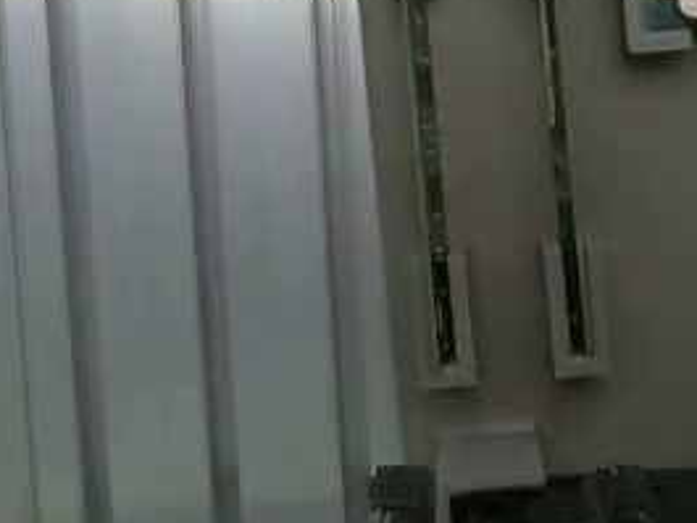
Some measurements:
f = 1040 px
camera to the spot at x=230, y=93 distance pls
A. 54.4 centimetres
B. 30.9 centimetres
B
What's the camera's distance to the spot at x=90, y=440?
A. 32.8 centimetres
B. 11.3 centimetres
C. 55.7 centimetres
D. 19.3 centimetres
A
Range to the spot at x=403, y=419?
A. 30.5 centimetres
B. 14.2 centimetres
A
